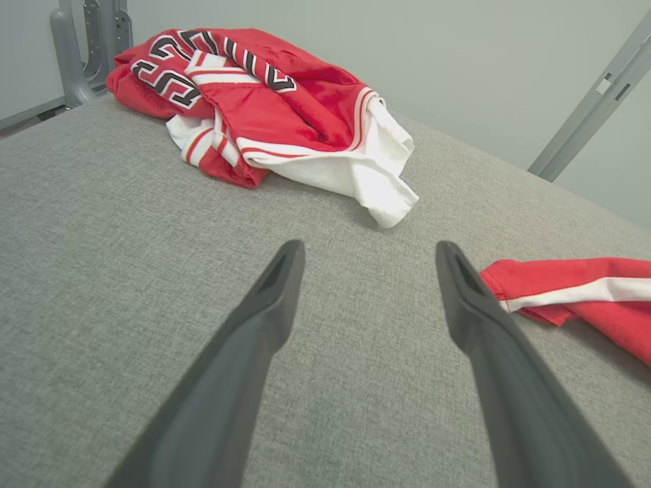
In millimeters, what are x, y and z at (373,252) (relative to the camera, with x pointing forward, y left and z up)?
(219, -33, -5)

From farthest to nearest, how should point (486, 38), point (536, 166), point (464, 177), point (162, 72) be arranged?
point (536, 166) > point (486, 38) > point (464, 177) > point (162, 72)

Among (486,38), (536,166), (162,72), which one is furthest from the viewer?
(536,166)

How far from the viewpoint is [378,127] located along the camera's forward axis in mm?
251

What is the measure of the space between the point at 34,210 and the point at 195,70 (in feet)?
0.45

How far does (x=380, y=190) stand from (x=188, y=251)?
0.404 ft

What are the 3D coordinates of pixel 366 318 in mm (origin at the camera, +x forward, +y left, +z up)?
(186, -24, -42)

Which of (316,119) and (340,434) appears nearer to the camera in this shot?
(340,434)

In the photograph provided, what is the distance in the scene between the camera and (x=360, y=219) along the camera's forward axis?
0.24 metres

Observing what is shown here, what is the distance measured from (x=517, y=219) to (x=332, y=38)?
0.55 metres

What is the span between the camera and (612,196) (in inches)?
27.08

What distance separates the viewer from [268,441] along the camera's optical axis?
5.62 inches

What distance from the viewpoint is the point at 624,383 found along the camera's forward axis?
0.20 metres

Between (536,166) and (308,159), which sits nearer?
(308,159)

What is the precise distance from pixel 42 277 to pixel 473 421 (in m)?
0.22

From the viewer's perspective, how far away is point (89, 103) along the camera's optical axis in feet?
0.89

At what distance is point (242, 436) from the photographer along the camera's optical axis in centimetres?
6.8

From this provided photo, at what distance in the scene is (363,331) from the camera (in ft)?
0.59

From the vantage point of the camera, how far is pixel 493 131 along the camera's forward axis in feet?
2.20

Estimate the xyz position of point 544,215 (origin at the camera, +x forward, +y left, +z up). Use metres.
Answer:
(0.319, -0.227, 0.030)

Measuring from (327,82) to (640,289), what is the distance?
28.9 centimetres

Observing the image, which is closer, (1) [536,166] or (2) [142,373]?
(2) [142,373]

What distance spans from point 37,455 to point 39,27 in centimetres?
77.2
